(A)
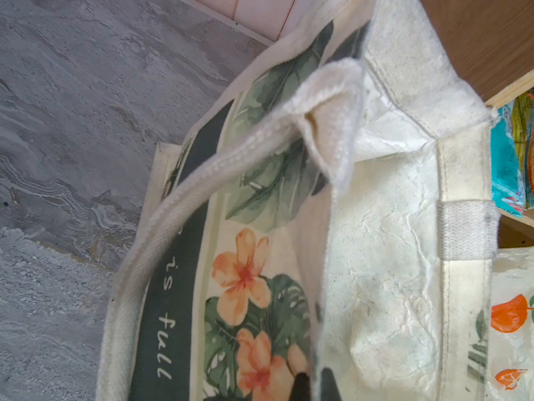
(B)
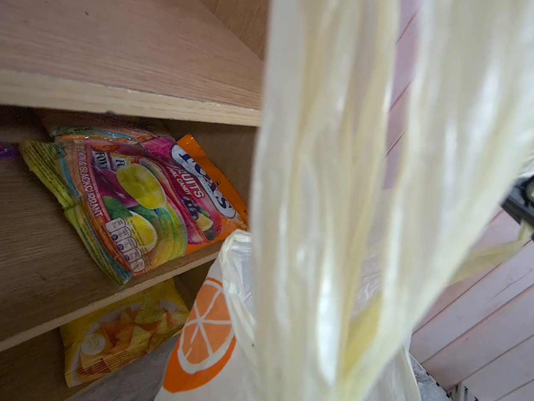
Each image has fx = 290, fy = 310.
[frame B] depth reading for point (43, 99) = 11.3 cm
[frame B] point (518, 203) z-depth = 14.3 cm
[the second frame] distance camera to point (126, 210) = 24.4 cm
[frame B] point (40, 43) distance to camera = 12.3 cm
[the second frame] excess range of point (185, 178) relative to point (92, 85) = 18.3 cm
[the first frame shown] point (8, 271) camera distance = 26.8 cm
